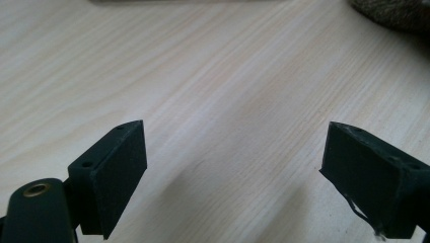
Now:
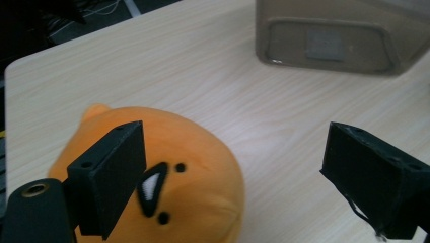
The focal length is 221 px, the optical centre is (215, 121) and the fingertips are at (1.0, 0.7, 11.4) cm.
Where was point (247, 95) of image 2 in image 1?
[54, 62]
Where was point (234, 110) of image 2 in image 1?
[23, 94]
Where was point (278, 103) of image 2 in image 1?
[106, 68]
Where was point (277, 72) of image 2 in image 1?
[114, 14]
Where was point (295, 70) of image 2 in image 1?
[145, 6]
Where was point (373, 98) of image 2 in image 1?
[262, 33]
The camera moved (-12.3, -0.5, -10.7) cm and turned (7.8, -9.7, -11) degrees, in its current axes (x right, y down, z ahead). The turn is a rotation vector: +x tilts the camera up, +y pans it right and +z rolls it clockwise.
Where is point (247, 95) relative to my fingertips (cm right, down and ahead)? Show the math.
In image 1: (54, 62)
Lens distortion: small
Corrected for the turn = (54, 62) rotated by (-7.8, 9.7, 11) degrees = (119, 75)
Disparity in x = 119 - 247 = -128 px
Pixels from centre = 119 - 215 = -96 px
Depth = (focal length * move right - pixels from centre * move ahead) / disparity = (221 * (-12.3) - (-96) * (-10.7)) / (-128) = (-2718.3 - 1027.2) / (-128) = -3745.5 / (-128) = 29.3 cm
Right of the camera ~ 4.4 cm
Down from the camera ~ -3.5 cm
Offset = (right, down, depth) - fingertips = (4.4, -3.5, 29.3) - (1.0, 0.7, 11.4) = (3.4, -4.2, 17.9) cm
If I closed now, would that point be between the fingertips? no
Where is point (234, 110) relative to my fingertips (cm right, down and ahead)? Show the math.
In image 1: (23, 94)
Lens distortion: small
Corrected for the turn = (23, 94) rotated by (-7.8, 9.7, 11) degrees = (87, 97)
Disparity in x = 87 - 234 = -147 px
Pixels from centre = 87 - 215 = -128 px
Depth = (focal length * move right - pixels from centre * move ahead) / disparity = (221 * (-12.3) - (-128) * (-10.7)) / (-147) = (-2718.3 - 1369.6) / (-147) = -4087.9 / (-147) = 27.8 cm
Right of the camera = (x - centre x) * depth / focal length = (234 - 215) * 27.8 / 221 = 2.4 cm
Down from the camera = (y - centre y) * depth / focal length = (110 - 121) * 27.8 / 221 = -1.4 cm
Offset = (right, down, depth) - fingertips = (2.4, -1.4, 27.8) - (1.0, 0.7, 11.4) = (1.4, -2.1, 16.4) cm
If I closed now, would that point be between the fingertips? no
